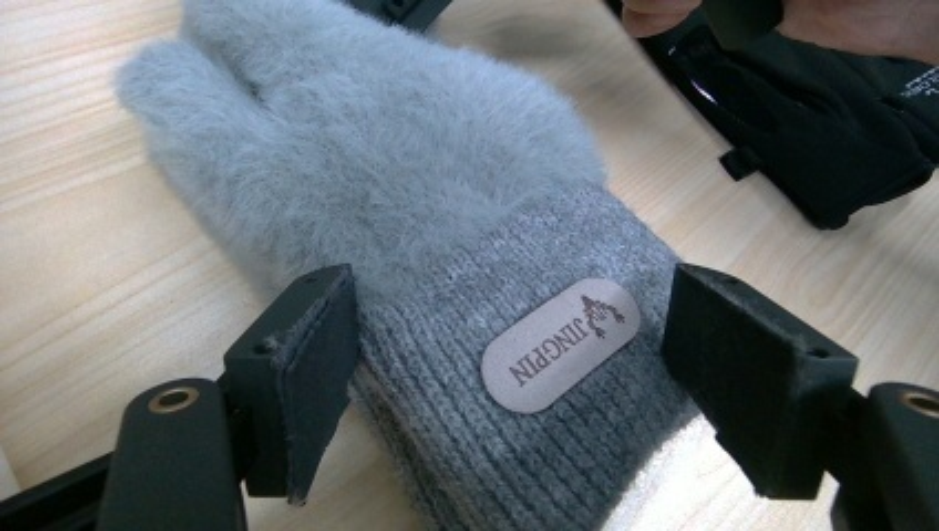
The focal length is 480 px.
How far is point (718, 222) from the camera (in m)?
0.20
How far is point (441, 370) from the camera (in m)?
0.09
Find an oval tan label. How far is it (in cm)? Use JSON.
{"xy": [559, 346], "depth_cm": 9.6}
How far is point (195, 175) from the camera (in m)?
0.14
